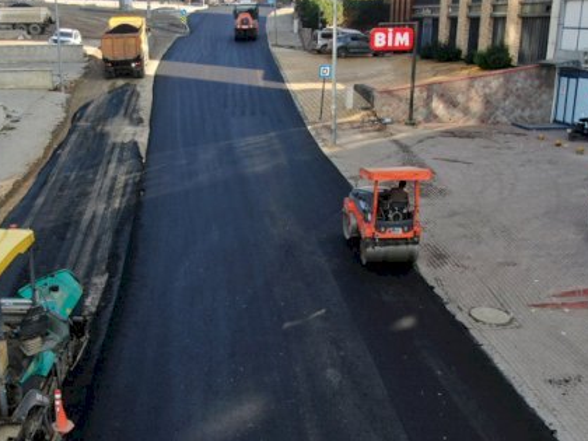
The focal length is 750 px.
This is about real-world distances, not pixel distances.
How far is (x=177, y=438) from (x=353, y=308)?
618 cm

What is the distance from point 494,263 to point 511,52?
23.4 metres

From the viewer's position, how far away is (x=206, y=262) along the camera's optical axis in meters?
19.1

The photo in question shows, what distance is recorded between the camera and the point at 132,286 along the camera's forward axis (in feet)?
57.6

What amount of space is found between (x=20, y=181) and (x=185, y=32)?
42617 millimetres

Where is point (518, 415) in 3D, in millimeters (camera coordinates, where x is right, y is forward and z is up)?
(3655, 12672, -3193)

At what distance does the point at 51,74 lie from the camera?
41451mm

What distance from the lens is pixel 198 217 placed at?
22.6 metres

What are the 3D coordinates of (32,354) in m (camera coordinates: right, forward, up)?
(-3.84, 10.70, -1.98)

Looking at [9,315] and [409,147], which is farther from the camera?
[409,147]

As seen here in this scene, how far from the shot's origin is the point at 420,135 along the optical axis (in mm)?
34058

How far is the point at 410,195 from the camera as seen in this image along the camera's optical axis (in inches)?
947

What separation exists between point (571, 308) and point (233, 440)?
9160 mm

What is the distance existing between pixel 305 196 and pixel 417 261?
248 inches

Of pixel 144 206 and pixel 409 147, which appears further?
pixel 409 147

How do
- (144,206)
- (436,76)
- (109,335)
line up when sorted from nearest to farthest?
(109,335) < (144,206) < (436,76)

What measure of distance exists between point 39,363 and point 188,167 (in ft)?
57.6

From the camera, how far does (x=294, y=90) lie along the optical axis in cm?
4206

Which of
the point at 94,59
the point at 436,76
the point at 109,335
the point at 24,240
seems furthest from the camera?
the point at 94,59

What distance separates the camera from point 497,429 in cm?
1220

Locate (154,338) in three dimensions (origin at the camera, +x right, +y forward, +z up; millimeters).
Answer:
(-2812, 14927, -2378)

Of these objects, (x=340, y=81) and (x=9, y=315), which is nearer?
(x=9, y=315)

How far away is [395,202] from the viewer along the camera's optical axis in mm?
19029
